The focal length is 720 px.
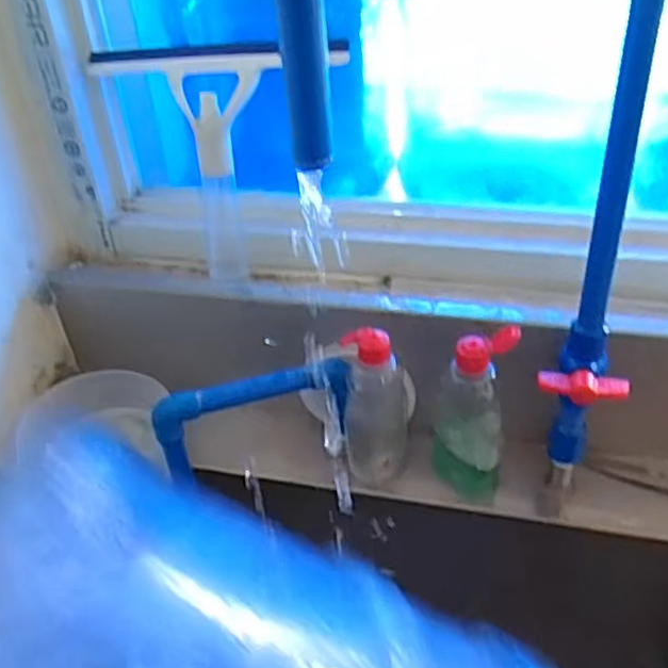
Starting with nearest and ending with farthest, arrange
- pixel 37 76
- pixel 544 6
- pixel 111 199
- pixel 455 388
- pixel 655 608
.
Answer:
1. pixel 455 388
2. pixel 37 76
3. pixel 111 199
4. pixel 655 608
5. pixel 544 6

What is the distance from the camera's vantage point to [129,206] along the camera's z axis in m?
0.787

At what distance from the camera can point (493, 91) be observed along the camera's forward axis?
6.859ft

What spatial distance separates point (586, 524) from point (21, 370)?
562mm

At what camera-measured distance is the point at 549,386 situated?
1.843 ft

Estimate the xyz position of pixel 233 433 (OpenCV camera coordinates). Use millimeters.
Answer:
(-110, 109, 784)

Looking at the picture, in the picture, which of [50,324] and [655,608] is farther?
[655,608]

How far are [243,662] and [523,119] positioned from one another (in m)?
2.034

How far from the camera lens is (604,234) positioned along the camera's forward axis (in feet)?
1.677

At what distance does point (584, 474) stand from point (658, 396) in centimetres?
10.2

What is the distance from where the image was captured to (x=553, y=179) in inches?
34.34

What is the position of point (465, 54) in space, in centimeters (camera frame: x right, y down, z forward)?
(38.1, -81.2, 208.8)

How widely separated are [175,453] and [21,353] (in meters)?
0.213

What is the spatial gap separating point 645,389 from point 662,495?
10.0 centimetres

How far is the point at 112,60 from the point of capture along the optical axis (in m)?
0.694

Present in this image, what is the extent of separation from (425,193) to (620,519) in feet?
1.361

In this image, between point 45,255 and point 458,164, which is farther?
point 458,164

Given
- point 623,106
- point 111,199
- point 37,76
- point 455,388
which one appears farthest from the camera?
point 111,199

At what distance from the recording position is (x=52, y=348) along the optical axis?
77.7cm

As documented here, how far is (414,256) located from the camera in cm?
71.8

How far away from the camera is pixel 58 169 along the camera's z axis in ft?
2.424

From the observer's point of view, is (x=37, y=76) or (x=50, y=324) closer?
(x=37, y=76)

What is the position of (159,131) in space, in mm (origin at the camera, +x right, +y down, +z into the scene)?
(-214, -248, 876)
